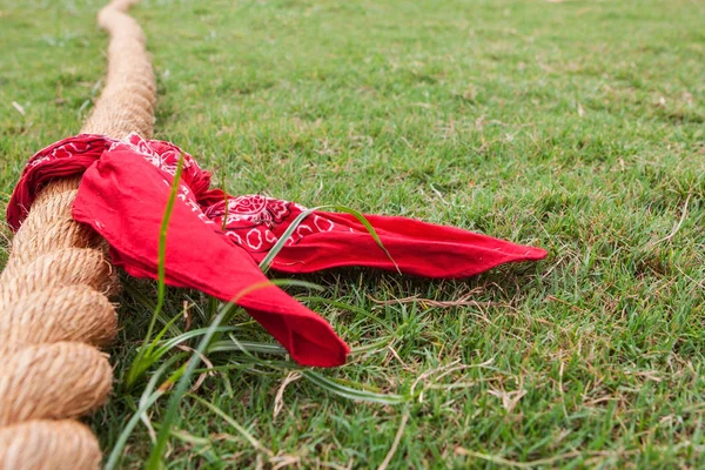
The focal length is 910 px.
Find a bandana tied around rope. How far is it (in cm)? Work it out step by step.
Position in the image: (242, 233)
Edge pixels: (17, 186), (543, 256)
Span in the image = √((543 − 17)² + (256 − 186)²) = 531 px
Real span ≈ 32.0 cm
Distance = focal length × real span / span in the image = 910 × 32.0 / 531 = 54.8 cm
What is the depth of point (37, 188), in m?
0.579
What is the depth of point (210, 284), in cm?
47.5
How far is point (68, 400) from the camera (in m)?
0.425
